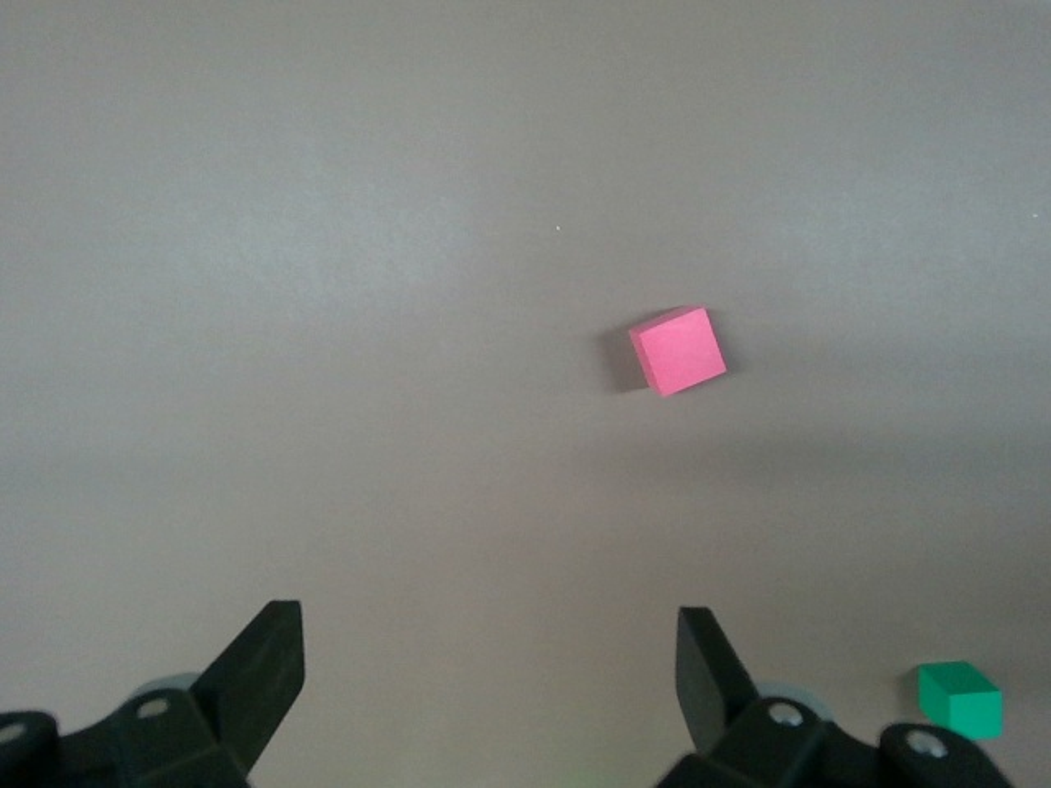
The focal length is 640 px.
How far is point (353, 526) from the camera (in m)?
0.628
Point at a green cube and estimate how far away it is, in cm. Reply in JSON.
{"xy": [961, 701], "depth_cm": 59.9}
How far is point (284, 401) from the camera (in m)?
0.607
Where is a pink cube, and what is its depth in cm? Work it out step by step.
Location: (677, 345)
Edges: (640, 364), (714, 336)
Apparent size = √((714 - 640)² + (364 - 336)²) = 79 px
Real size ≈ 6.6 cm
Distance from the camera = focal length × real size / apparent size = 640 × 6.6 / 79 = 53.5 cm
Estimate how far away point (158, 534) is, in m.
0.632
